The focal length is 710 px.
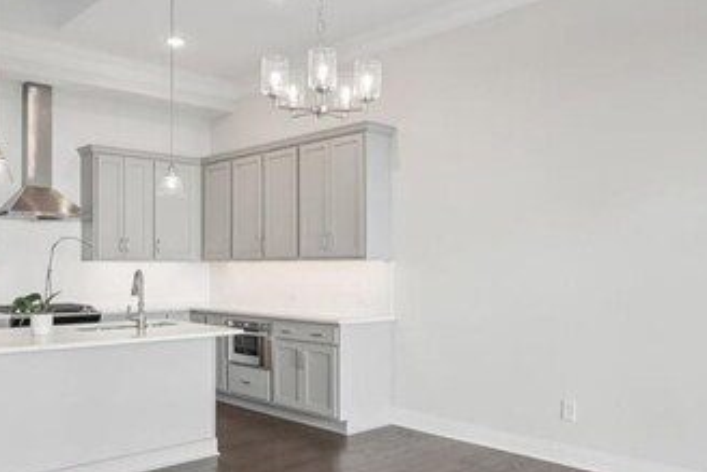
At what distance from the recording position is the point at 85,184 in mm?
6643

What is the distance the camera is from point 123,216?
22.1ft

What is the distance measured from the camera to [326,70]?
3252 mm

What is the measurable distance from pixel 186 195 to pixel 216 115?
961 millimetres

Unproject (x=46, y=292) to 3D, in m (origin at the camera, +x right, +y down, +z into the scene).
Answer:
(-2.83, 0.52, 6.41)

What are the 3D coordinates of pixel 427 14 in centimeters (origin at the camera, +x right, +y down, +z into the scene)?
(54, -164, 541)

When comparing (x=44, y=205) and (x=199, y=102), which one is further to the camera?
(x=199, y=102)

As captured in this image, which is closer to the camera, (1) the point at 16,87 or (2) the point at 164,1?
(2) the point at 164,1

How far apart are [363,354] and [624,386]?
6.41ft

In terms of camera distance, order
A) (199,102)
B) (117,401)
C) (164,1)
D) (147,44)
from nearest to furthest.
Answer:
1. (117,401)
2. (164,1)
3. (147,44)
4. (199,102)

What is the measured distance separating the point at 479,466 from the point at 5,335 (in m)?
3.04

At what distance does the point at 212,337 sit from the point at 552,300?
87.8 inches

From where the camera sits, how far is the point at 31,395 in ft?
12.5

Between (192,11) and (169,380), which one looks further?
(192,11)

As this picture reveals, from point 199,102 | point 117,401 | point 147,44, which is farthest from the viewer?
point 199,102

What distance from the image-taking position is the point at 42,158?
20.7 feet

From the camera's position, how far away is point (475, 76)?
205 inches

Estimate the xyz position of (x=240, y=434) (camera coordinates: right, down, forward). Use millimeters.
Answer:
(-864, 1506, 5315)

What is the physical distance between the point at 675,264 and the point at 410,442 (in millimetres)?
2162

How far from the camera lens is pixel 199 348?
15.1 ft

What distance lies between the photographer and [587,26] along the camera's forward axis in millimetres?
4605

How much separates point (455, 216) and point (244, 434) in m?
2.28

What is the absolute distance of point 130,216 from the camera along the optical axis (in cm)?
678
